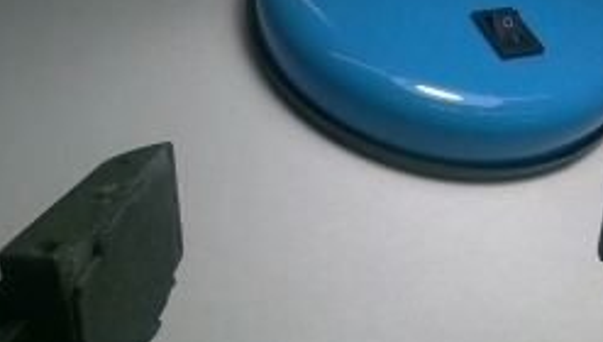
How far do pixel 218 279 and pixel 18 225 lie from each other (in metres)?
0.053

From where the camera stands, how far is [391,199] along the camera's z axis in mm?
151

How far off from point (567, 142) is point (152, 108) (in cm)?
12.7

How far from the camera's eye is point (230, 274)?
0.135 meters

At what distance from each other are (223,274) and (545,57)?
11.3 centimetres

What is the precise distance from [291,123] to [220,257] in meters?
0.049

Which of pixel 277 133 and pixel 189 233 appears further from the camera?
pixel 277 133

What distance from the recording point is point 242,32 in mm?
187

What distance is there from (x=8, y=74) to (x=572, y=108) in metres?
0.171

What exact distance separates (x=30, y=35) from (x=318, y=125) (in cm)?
10.0

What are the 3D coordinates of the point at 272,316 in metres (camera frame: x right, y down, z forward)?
(-0.007, 0.035, 0.130)

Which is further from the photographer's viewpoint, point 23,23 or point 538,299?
point 23,23

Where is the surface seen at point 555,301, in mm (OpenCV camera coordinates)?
(67, 34, 135)

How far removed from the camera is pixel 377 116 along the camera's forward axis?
15.0 centimetres

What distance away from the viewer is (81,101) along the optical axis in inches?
6.46

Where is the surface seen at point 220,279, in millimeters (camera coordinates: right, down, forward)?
(-20, 27, 134)

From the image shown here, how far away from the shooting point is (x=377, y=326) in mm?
129

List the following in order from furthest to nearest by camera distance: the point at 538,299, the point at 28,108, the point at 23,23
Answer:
1. the point at 23,23
2. the point at 28,108
3. the point at 538,299

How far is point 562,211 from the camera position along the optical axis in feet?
0.499

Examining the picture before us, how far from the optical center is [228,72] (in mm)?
175

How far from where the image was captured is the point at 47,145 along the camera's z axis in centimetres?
15.4

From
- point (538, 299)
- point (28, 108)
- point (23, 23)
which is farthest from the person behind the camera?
point (23, 23)
